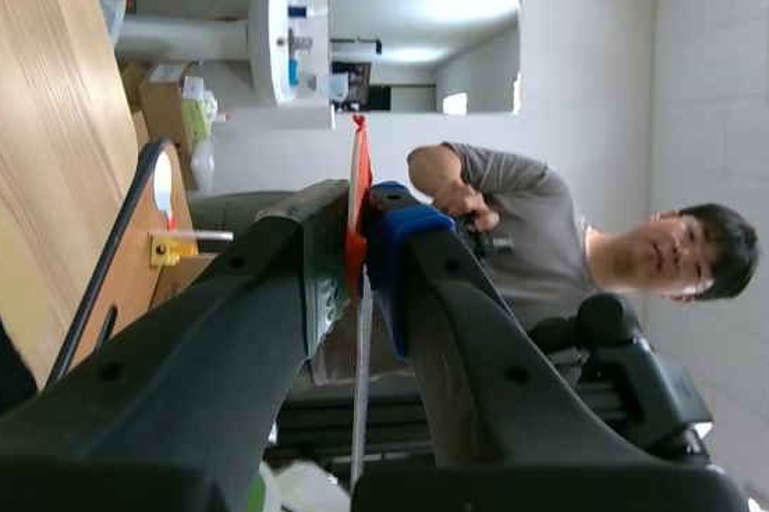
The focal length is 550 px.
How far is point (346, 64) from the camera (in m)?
2.616
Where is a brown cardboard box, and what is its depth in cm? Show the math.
Position in the image: (176, 277)
Edges: (155, 290), (212, 255)
Apparent size = √((212 - 155)² + (290 - 255)²) = 67 px
Physical size ≈ 7.3 cm
Distance = focal length × physical size / apparent size = 550 × 7.3 / 67 = 59.9 cm
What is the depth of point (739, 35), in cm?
202.5
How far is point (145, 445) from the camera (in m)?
0.055
